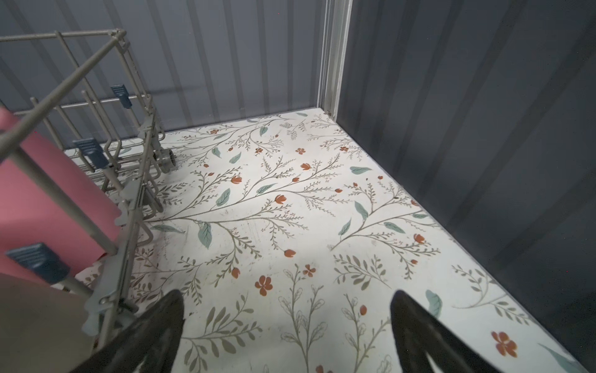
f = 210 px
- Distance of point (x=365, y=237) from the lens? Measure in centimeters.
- 23.3 cm.
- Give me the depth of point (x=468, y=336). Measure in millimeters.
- 168 mm.
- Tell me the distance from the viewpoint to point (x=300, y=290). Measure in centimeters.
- 19.4 cm.
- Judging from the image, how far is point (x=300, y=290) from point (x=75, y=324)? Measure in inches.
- 6.1 in.
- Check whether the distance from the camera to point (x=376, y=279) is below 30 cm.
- Yes.
